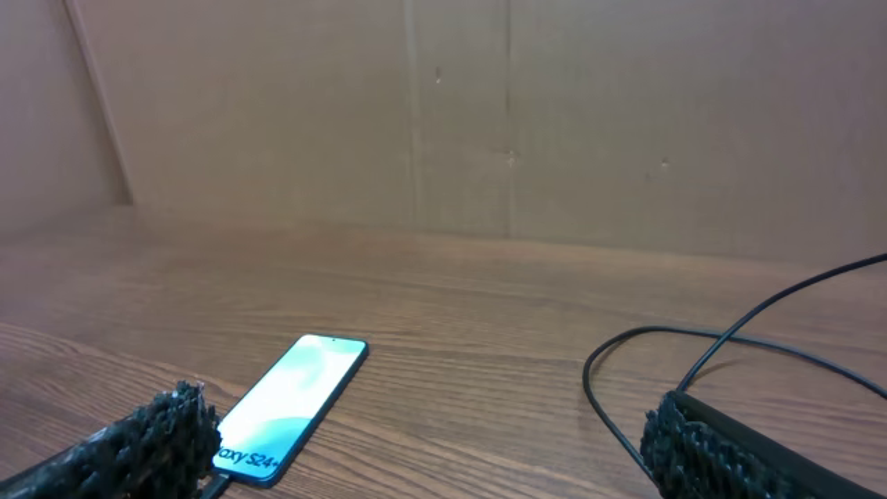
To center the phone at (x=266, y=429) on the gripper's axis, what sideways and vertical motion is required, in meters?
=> 0.132 m to the left; 0.195 m down
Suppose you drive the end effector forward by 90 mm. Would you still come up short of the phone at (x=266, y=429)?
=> yes
